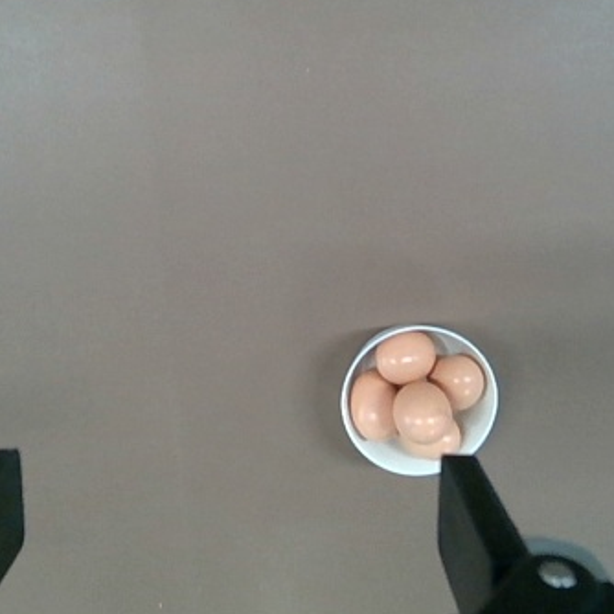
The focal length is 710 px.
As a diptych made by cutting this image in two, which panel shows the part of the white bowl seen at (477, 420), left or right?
right
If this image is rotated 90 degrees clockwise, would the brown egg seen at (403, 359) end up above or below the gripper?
below
